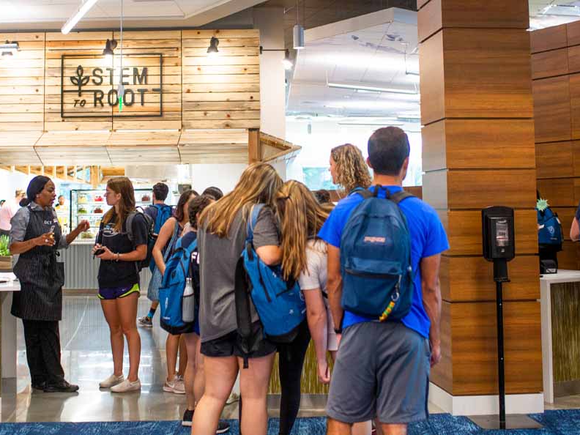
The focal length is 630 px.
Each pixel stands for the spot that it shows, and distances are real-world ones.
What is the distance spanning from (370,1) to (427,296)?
27.3 feet

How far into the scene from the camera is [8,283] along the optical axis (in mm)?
4579

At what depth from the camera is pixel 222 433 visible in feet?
12.2

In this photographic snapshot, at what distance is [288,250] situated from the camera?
2.57 meters

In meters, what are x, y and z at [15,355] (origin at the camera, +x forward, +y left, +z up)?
(4.83, 2.08, -1.04)

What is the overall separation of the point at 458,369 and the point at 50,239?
3.02 metres

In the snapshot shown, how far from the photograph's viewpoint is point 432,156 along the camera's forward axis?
14.1ft

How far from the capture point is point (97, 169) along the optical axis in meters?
13.3

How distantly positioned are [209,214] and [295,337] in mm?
648

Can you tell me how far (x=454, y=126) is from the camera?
406 cm

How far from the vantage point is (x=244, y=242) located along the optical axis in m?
2.70

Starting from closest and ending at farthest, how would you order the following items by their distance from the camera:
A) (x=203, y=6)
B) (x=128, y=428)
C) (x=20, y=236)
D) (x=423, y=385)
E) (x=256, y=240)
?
(x=423, y=385) → (x=256, y=240) → (x=128, y=428) → (x=20, y=236) → (x=203, y=6)

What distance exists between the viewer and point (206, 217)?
277 centimetres

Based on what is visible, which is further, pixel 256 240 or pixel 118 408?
pixel 118 408

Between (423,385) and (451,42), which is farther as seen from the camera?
(451,42)

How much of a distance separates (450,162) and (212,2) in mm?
5380

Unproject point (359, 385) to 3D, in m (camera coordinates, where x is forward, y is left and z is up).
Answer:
(2.21, -0.25, -0.59)

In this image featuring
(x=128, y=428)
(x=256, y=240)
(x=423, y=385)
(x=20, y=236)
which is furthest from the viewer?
(x=20, y=236)

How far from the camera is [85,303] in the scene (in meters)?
9.57

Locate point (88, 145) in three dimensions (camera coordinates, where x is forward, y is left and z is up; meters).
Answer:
(8.93, 2.82, 1.01)

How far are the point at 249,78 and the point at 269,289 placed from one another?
7.03 metres

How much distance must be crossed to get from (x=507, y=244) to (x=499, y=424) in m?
1.10

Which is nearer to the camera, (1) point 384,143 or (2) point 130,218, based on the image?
(1) point 384,143
